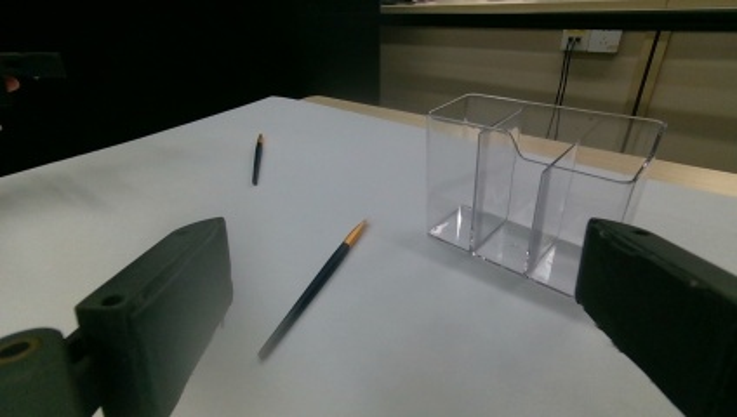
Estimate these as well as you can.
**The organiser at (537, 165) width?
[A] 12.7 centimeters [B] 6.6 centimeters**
A

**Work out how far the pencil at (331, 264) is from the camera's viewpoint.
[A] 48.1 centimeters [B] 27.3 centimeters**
B

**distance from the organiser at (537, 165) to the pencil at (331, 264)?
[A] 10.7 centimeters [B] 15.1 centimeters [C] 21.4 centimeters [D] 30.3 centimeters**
B

